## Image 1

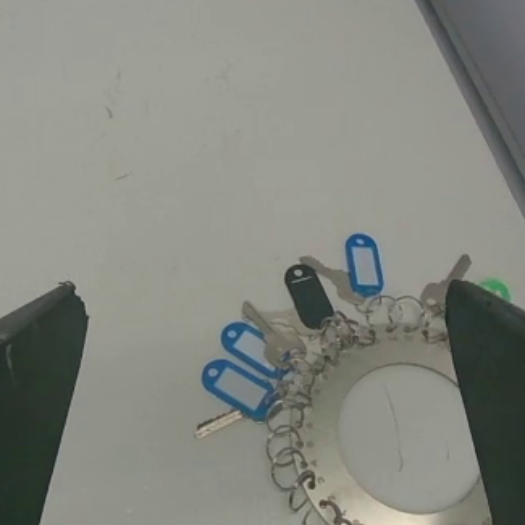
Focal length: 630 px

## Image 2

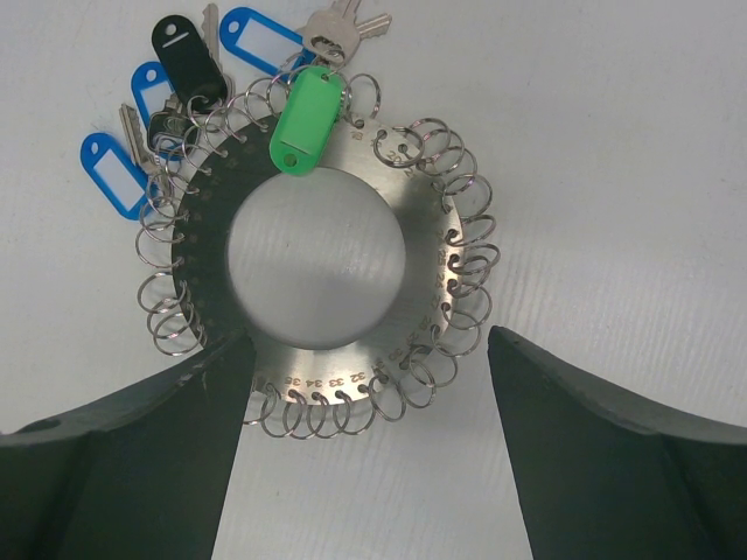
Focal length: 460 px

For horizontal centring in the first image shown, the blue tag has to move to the left.
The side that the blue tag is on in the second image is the left.
